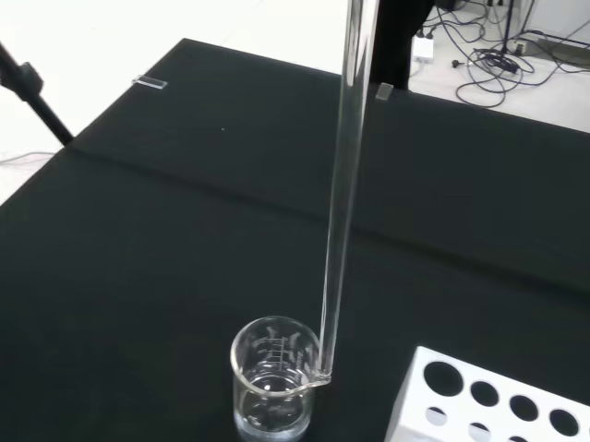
What distance is there between pixel column 106, row 18 and pixel column 240, row 43? (Unit: feet)
roughly 1.9 feet

What is the distance between the camera and pixel column 291, row 69? (Unit: feet)
roughly 3.0 feet

Judging from the image, how far is pixel column 433, row 36 from pixel column 5, row 343? (Unit: feet)
roughly 8.0 feet

depth from camera for pixel column 106, row 18
(Unit: feet)
roughly 7.7 feet

Could you work out the distance between pixel column 191, row 29 and pixel column 102, row 336? (Unit: feet)
roughly 6.7 feet

